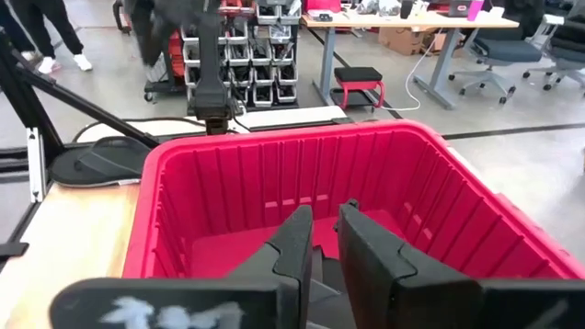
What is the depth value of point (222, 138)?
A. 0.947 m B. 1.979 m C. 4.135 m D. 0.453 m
D

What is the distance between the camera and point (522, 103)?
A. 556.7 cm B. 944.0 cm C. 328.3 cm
C

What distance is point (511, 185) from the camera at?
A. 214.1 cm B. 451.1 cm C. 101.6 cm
A

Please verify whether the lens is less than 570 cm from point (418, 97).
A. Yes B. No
A

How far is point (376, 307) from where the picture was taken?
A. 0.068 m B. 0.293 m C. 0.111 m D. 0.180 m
A

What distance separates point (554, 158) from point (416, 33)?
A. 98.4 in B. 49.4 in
A

